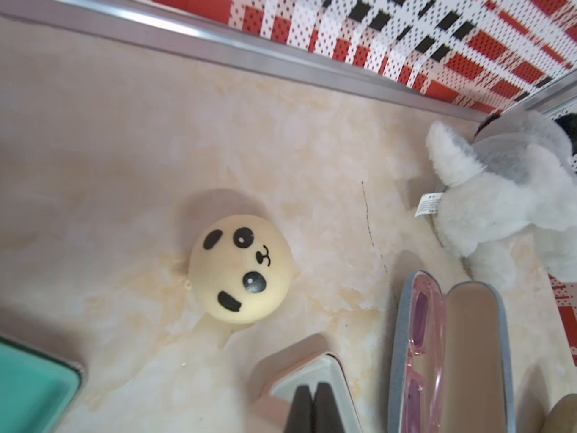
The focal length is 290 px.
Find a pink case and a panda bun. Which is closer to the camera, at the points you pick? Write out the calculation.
Pink case: pixel (296, 373), depth ≈ 21.4 cm
Panda bun: pixel (241, 273), depth ≈ 17.0 cm
Comparison: 17.0 < 21.4
Closer to the camera: panda bun
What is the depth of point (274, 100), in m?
0.263
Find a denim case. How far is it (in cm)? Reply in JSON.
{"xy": [468, 360], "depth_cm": 24.9}
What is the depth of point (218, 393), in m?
0.189
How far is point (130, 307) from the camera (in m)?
0.175
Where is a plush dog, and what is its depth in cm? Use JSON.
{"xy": [515, 198], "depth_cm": 25.6}
